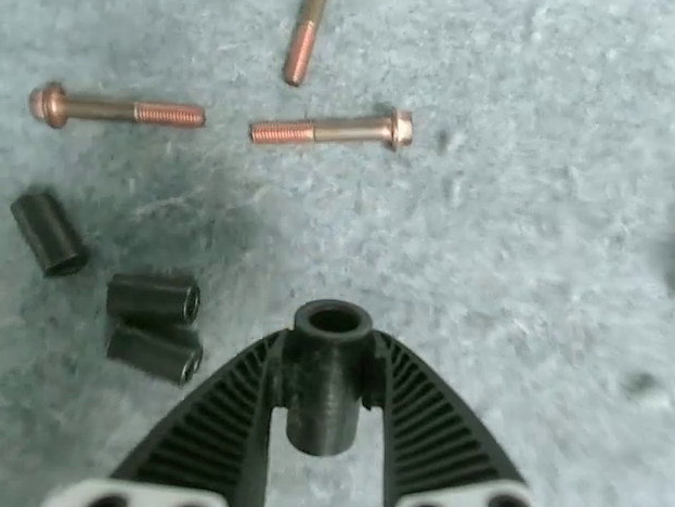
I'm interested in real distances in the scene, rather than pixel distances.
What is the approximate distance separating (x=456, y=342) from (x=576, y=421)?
0.197 feet

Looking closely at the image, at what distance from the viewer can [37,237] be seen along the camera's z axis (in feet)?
0.69

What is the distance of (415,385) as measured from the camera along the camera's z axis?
10.9 cm

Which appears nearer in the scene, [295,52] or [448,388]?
[448,388]

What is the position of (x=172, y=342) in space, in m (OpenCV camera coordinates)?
(-0.067, 0.036, 0.202)

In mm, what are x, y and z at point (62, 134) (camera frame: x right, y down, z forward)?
(-128, -55, 233)

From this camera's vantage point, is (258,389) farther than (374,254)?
No

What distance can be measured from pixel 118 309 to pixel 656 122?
10.40 inches

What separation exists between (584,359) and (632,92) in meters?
0.14

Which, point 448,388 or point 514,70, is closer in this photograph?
point 448,388

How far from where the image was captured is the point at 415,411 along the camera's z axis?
9.8 centimetres

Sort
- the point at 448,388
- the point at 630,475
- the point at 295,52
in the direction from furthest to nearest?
the point at 295,52, the point at 630,475, the point at 448,388

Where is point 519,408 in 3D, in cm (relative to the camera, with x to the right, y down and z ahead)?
(7.8, 6.7, 20.8)

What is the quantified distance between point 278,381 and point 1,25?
24.6 centimetres

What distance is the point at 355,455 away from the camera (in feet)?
0.67

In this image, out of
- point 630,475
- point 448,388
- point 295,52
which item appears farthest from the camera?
point 295,52

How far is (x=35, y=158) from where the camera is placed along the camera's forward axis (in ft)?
0.76

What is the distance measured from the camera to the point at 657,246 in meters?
0.22

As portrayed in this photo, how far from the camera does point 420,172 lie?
23.1 cm

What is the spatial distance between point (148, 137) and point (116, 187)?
0.03m

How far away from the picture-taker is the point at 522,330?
0.21m

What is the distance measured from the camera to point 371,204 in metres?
0.23

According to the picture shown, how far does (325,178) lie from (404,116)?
46 mm
